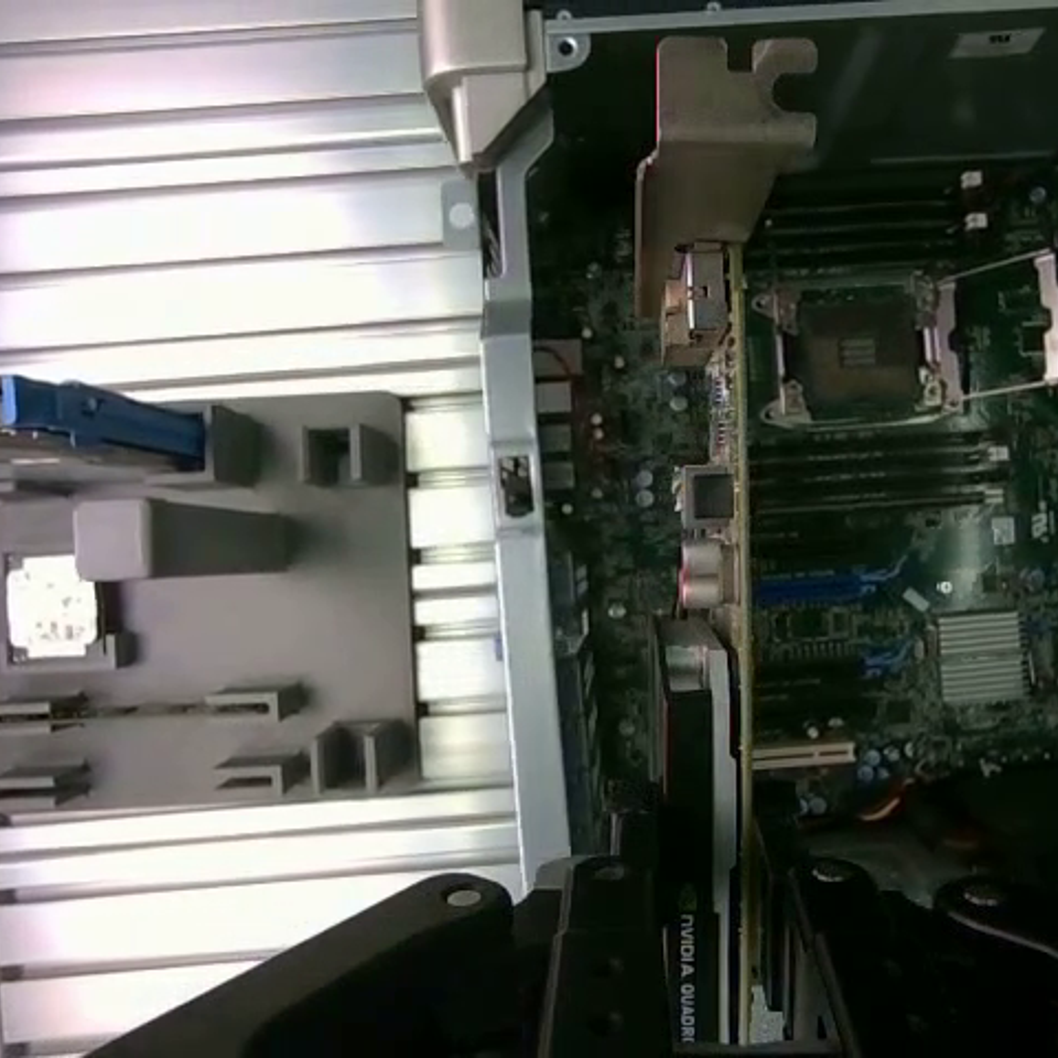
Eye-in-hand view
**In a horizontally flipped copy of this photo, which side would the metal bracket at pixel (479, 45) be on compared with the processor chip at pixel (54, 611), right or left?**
left

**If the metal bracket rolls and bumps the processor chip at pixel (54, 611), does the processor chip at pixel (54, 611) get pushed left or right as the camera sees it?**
left

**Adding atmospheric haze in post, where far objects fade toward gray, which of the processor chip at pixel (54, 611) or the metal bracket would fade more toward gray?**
the processor chip

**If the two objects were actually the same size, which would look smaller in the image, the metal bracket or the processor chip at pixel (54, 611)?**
the processor chip

